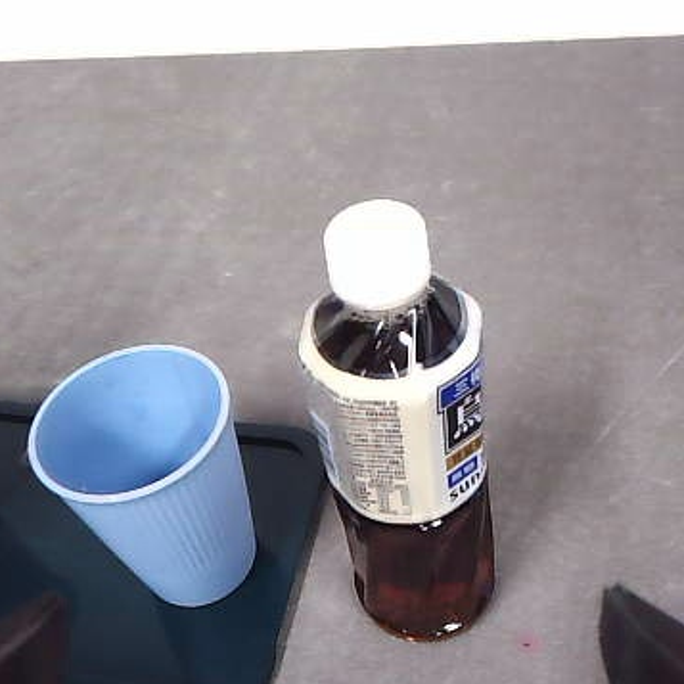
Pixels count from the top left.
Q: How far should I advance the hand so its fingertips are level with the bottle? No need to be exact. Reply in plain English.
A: 0.15 m from the fingertips.
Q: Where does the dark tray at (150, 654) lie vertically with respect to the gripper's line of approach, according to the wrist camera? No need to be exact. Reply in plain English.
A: Should be 0.17 m down.
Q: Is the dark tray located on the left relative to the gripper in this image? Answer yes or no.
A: Yes.
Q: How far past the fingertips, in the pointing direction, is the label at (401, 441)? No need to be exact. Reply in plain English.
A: 0.15 m.
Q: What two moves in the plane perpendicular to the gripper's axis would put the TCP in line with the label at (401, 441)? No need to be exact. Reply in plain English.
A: Move the gripper 0.02 m to the right and 0.04 m down.
